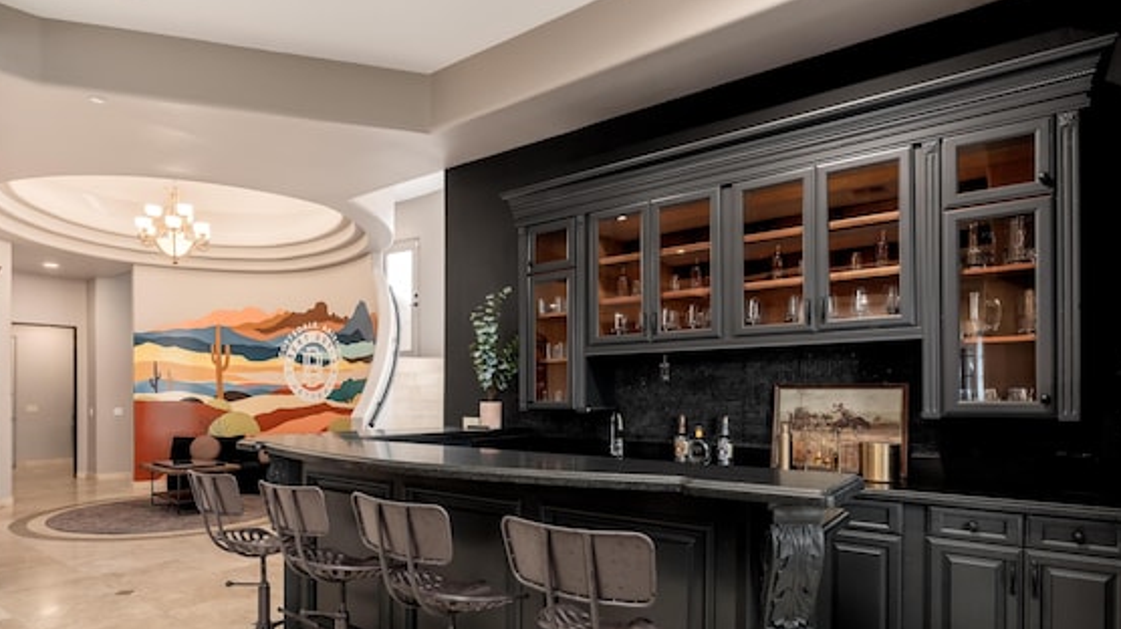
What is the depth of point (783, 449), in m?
3.766
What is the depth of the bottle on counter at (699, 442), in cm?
403.9
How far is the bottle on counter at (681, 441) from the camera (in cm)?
409.0
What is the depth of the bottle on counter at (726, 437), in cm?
390.0
